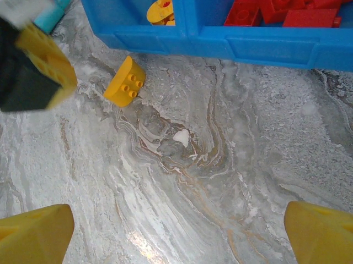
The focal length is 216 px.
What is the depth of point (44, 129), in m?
0.36
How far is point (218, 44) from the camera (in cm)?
20.6
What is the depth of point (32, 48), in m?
0.22
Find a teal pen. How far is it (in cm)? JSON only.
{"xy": [52, 19], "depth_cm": 45.6}
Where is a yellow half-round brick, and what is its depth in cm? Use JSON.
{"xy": [125, 81], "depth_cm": 27.3}
